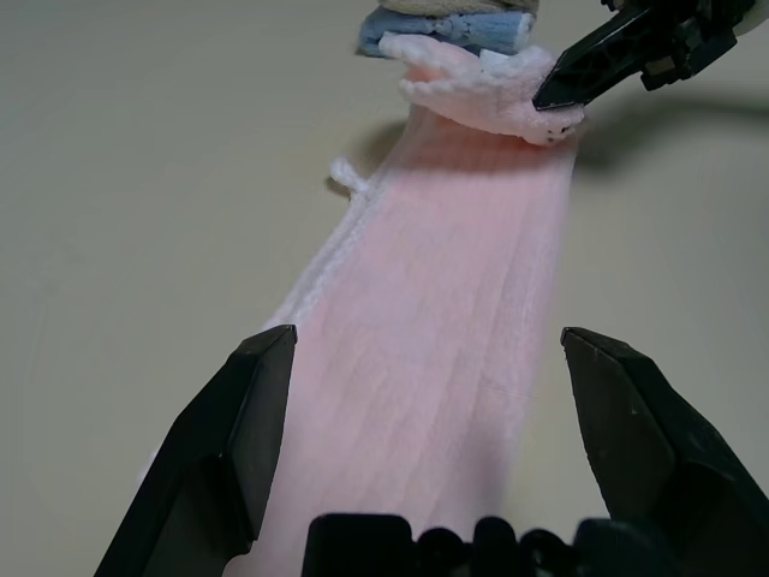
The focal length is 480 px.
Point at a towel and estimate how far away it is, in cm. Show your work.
Location: (500, 33)
Edge pixels: (361, 31), (528, 36)
Apparent size = sqrt((528 - 361)**2 + (36 - 31)**2) = 167 px
Physical size ~ 16.4 cm
Depth = focal length * physical size / apparent size = 480 * 16.4 / 167 = 47.1 cm
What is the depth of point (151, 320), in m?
0.246
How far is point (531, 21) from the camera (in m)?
0.458
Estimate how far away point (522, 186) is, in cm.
31.5
